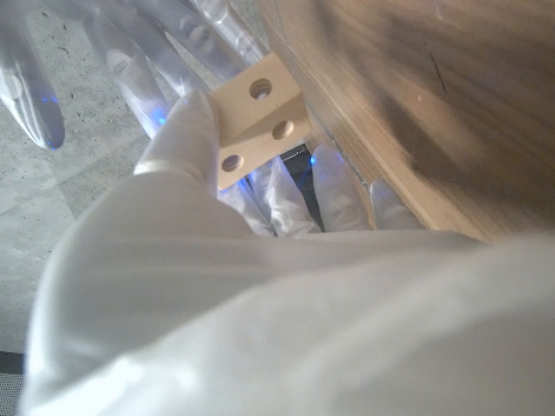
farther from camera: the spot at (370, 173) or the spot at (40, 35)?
The spot at (40, 35)

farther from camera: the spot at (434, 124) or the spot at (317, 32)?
The spot at (317, 32)

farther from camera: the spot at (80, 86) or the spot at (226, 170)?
The spot at (80, 86)

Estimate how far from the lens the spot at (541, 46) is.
8.0 centimetres

